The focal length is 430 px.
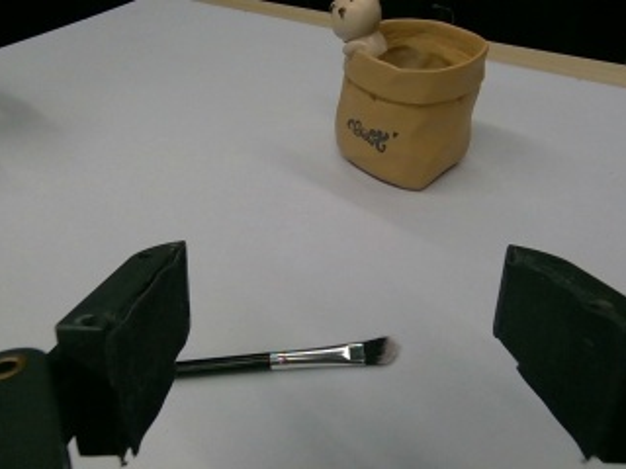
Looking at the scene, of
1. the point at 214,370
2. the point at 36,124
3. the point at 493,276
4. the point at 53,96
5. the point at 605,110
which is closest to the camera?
the point at 214,370

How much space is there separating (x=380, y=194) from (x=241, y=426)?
0.512 ft

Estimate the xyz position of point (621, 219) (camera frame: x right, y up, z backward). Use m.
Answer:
(0.168, 0.008, -0.235)

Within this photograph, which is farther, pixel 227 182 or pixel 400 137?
pixel 227 182

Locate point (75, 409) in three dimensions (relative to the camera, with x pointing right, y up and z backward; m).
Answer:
(-0.037, -0.027, -0.065)

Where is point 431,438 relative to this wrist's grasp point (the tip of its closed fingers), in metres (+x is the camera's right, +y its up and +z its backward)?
(0.039, -0.070, -0.048)

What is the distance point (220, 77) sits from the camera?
40.9 centimetres

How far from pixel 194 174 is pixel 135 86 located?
181 millimetres

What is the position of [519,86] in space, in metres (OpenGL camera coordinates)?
(0.168, 0.121, -0.350)

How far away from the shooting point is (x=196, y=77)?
1.358 feet

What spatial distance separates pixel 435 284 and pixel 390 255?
29mm

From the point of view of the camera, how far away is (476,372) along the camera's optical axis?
0.584 feet

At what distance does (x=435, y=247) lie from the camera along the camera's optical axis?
0.755ft

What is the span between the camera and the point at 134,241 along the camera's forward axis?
0.831 ft

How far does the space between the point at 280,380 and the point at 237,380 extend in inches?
0.74

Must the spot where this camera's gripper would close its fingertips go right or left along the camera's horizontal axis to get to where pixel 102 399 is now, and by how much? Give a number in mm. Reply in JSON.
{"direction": "left", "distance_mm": 38}

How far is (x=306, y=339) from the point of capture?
0.642 ft

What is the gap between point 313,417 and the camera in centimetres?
17.0

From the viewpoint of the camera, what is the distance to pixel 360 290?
213mm

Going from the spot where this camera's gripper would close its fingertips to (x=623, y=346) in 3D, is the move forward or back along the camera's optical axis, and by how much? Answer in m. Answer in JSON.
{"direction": "back", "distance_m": 0.046}

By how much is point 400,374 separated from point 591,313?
117 mm

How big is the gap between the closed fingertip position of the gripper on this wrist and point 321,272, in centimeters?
11.2

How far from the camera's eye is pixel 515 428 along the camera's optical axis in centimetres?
16.1

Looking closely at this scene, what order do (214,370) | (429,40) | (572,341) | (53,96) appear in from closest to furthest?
(572,341) < (214,370) < (429,40) < (53,96)

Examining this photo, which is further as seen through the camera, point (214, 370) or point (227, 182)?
point (227, 182)

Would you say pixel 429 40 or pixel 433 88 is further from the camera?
pixel 429 40

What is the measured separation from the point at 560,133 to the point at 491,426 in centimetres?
22.2
